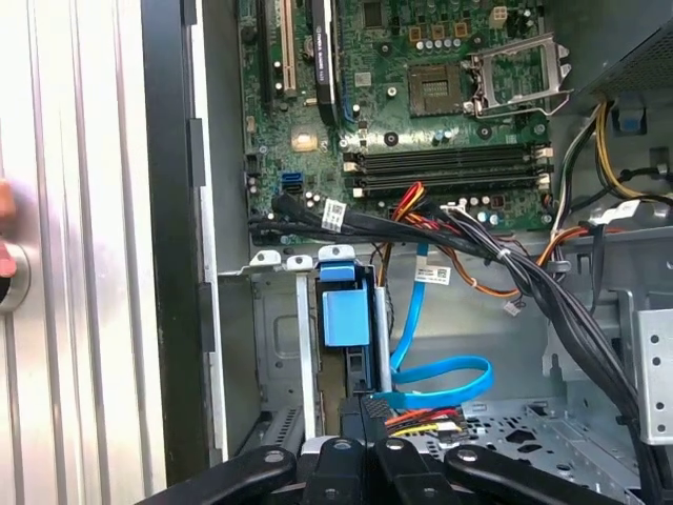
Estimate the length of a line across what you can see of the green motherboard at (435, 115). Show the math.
Actual span ≈ 24.2 cm
Opposite edges: (245, 115), (545, 115)
Span in the image = 545 - 245 = 300 px
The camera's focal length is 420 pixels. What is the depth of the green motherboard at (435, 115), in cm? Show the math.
Depth = focal length * actual span / span in the image = 420 * 24.2 / 300 = 33.9 cm
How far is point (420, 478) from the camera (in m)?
0.099
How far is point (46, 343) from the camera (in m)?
0.374
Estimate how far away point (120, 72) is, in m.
0.372
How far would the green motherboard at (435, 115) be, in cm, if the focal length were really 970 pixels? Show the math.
Depth = focal length * actual span / span in the image = 970 * 24.2 / 300 = 78.2 cm
